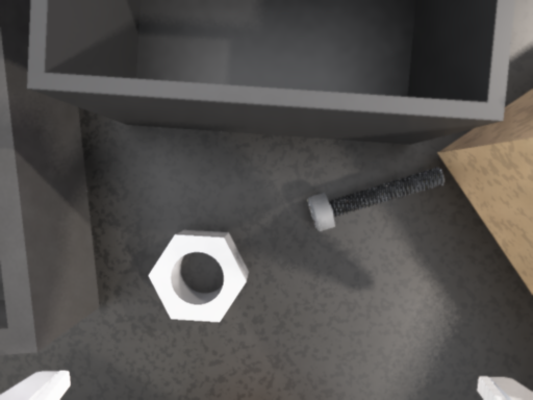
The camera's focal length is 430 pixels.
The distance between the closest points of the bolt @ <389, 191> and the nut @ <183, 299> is 26 mm.
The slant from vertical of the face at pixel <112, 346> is 90°.
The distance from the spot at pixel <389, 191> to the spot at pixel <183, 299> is 72 mm.
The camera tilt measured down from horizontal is 87°.
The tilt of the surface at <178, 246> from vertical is 90°.
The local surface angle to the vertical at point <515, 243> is 0°.
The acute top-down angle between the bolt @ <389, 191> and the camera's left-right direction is 17°.
